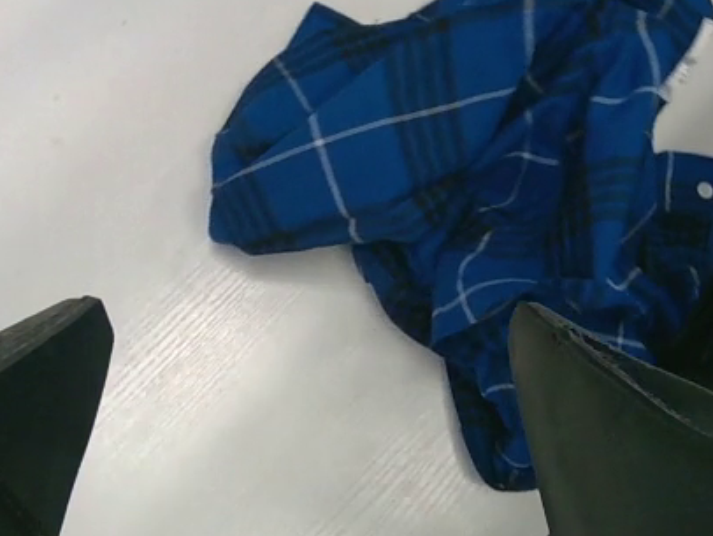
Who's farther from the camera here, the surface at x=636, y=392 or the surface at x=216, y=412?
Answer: the surface at x=216, y=412
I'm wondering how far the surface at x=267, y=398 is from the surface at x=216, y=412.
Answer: around 3.5 centimetres
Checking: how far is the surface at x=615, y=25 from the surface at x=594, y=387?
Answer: around 33.3 centimetres
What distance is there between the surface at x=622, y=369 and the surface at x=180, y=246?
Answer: around 40.4 centimetres
